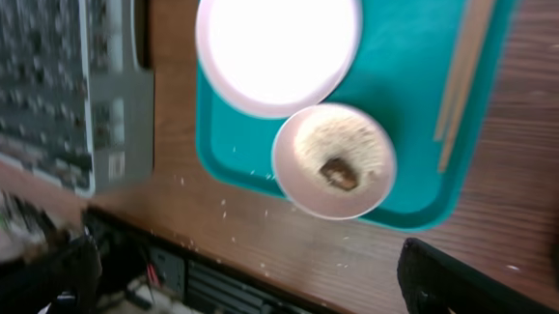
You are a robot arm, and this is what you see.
Moving the teal tray at <392, 85> the greatest distance sideways to touch a side border, which border, right or left, would it touch? -> left
If the robot kept only the right half of the image, would the part of the teal tray at <392, 85> still be visible? -> yes
